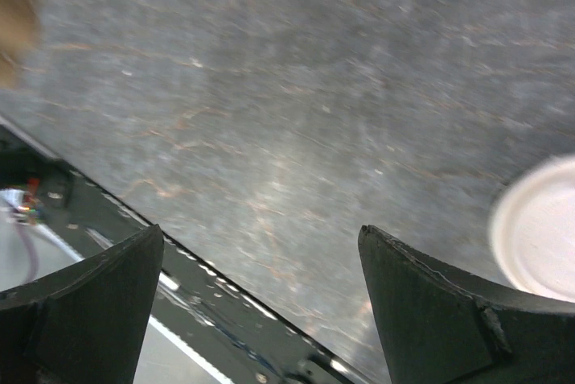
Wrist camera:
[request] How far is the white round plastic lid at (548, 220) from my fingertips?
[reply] 0.162 m
